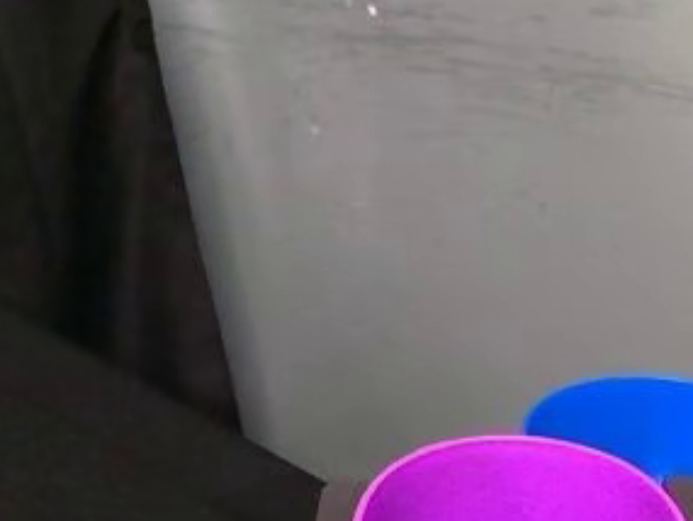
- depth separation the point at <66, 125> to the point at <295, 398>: 17cm
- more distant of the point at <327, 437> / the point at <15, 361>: The point at <327, 437>
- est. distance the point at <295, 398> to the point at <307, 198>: 25cm
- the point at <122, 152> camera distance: 92cm
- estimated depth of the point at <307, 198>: 91cm
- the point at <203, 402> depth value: 100cm
